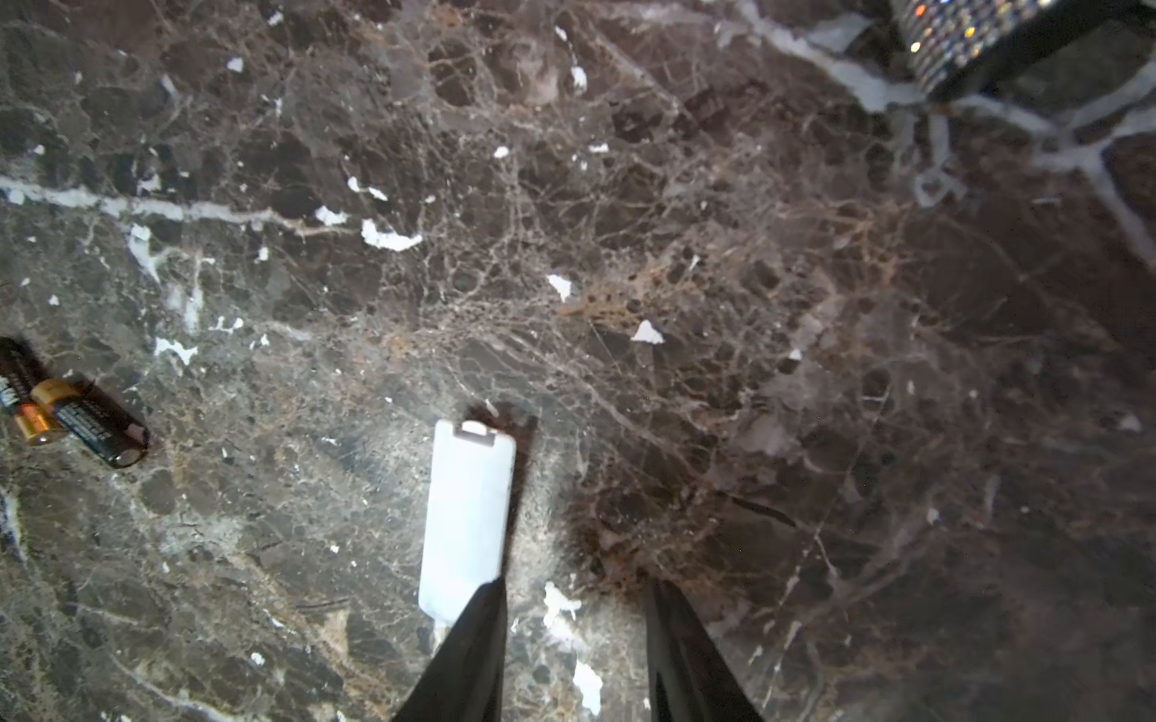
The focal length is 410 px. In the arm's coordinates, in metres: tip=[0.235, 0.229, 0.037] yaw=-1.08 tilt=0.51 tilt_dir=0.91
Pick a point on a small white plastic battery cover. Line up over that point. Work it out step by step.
Small white plastic battery cover: at (466, 508)
Spot straight below the gripper: (588, 556)
Error right in the image ~ -0.035 m
Error up in the image ~ 0.014 m
Image right, in the arm's axes = (cos(yaw), sin(yaw)) = (cos(-1.08), sin(-1.08)) = (0.471, -0.882)
Image up, in the arm's axes = (-sin(yaw), cos(yaw)) = (0.882, 0.471)
Move = error right * image right + error up * image up = -0.035 * (0.471, -0.882) + 0.014 * (0.882, 0.471) = (-0.004, 0.037) m
Target = tip + move = (0.235, 0.229) + (-0.004, 0.037) = (0.231, 0.266) m
Length of the move = sqrt((-0.004)**2 + 0.037**2) = 0.037 m
Lined up before moving (within 0.02 m)? 0.037 >= 0.02, so no
